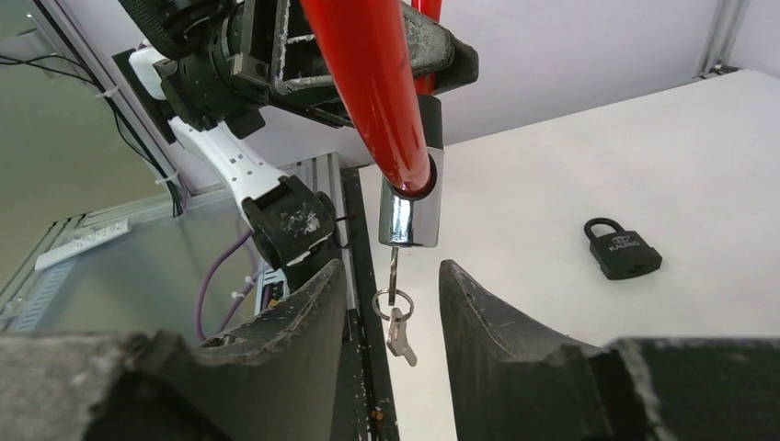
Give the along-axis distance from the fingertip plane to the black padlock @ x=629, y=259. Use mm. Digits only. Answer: 148
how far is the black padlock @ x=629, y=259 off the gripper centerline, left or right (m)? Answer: 0.248 to the right
